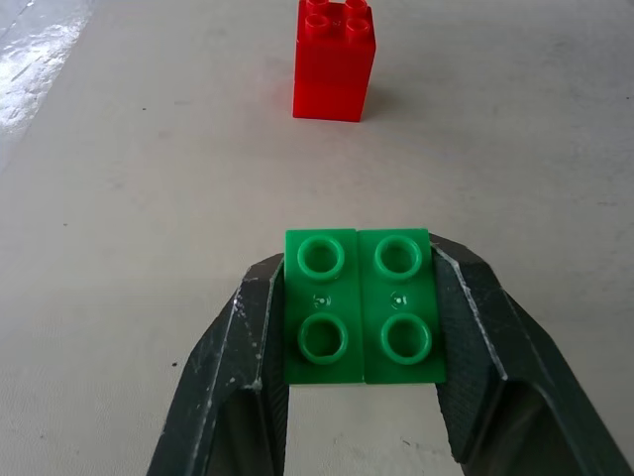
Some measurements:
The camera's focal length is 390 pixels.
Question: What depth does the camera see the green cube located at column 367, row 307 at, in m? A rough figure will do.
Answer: 0.08 m

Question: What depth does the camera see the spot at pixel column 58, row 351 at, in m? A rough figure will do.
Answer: 0.12 m

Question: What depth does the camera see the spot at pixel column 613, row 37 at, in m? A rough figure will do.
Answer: 0.23 m

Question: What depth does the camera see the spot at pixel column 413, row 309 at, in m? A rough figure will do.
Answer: 0.08 m

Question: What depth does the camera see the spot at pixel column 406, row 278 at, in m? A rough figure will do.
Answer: 0.08 m

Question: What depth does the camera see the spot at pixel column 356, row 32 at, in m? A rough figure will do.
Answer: 0.15 m

